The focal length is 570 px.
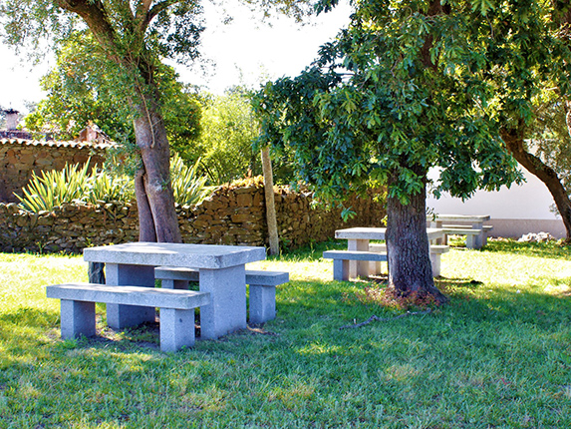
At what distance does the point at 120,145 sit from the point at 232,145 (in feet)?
44.1

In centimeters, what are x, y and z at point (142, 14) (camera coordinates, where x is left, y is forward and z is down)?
(186, 751, -262)

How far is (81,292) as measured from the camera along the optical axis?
482 cm

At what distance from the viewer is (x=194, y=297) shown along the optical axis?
451 cm

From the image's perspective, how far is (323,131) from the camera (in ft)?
19.6

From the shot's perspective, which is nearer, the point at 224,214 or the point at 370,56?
the point at 370,56

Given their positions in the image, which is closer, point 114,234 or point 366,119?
point 366,119

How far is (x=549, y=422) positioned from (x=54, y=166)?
544 inches

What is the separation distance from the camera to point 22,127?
28041mm

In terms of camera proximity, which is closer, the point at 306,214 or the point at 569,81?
the point at 569,81

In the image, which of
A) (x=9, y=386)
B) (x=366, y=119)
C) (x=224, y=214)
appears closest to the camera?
(x=9, y=386)

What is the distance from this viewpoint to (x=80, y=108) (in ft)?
75.0

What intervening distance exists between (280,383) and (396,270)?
9.65 feet

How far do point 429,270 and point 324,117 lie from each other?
2155mm

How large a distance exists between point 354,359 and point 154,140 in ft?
14.5

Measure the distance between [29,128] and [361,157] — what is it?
24.5 metres

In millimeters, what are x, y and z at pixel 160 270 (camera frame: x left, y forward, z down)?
(1245, 5739, 564)

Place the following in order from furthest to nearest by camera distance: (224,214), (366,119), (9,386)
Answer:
1. (224,214)
2. (366,119)
3. (9,386)

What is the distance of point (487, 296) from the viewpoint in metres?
6.78

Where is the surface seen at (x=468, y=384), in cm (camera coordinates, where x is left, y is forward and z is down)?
(-122, 373, 113)

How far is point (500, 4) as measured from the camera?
5905 mm

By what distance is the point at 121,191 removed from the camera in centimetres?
1110

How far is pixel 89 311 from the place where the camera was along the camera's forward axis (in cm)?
510
